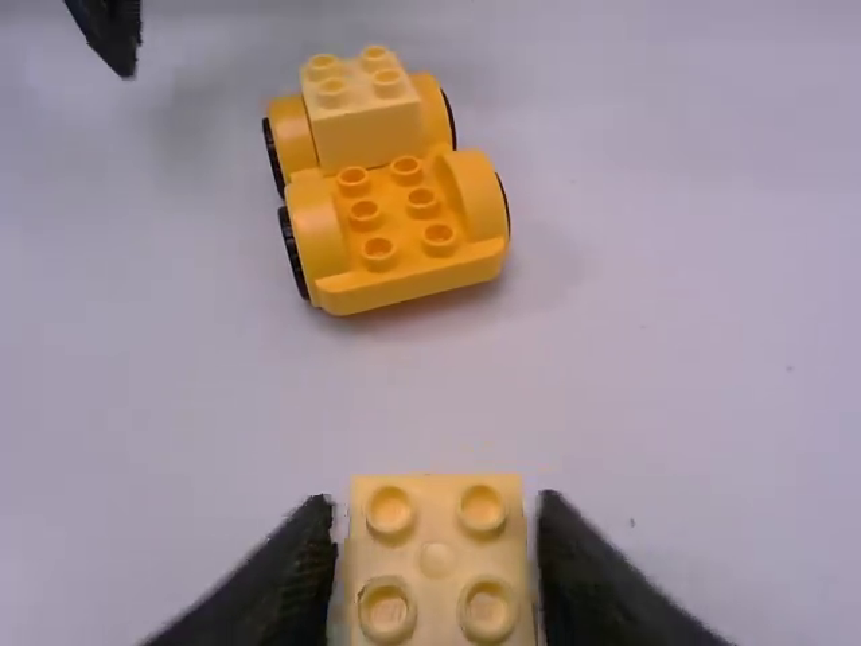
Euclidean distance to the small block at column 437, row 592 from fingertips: 0.5 in
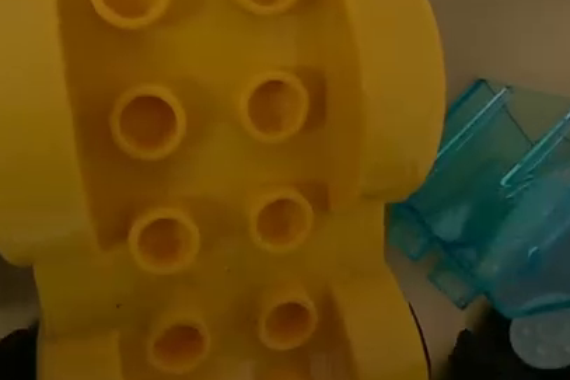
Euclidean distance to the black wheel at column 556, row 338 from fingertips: 2.3 in
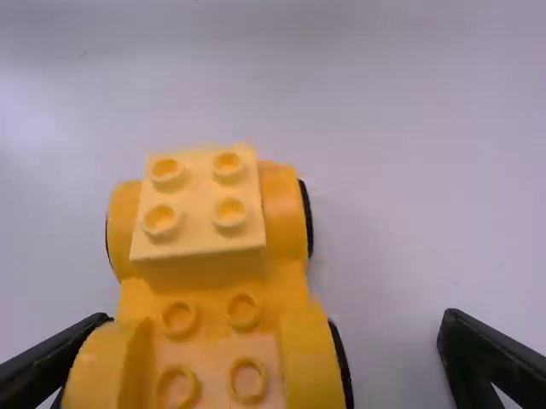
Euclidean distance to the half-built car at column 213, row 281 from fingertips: 0.9 in
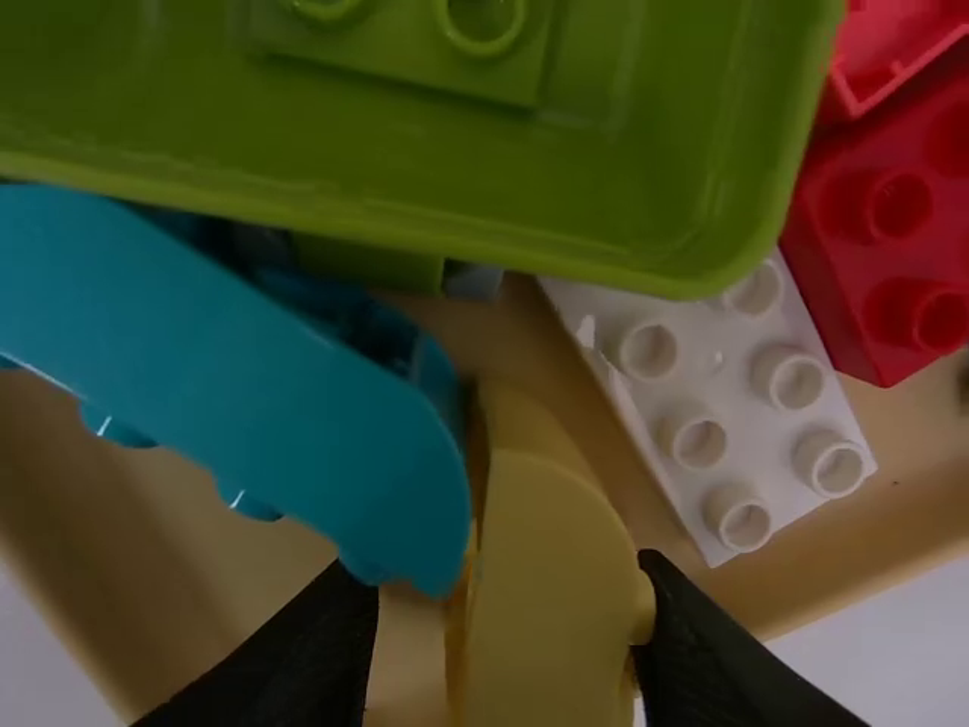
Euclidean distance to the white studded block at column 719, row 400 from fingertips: 1.8 in
